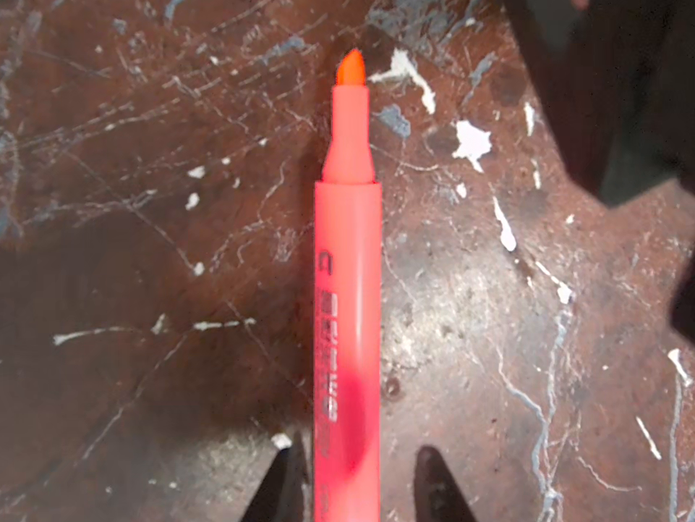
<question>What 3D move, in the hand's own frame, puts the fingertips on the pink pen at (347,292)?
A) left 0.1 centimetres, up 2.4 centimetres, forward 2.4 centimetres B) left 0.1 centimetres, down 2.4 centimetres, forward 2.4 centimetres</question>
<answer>A)</answer>
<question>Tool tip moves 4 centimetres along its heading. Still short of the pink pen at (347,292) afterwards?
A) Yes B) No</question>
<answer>B)</answer>
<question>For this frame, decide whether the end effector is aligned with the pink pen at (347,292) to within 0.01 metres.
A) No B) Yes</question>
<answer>A)</answer>
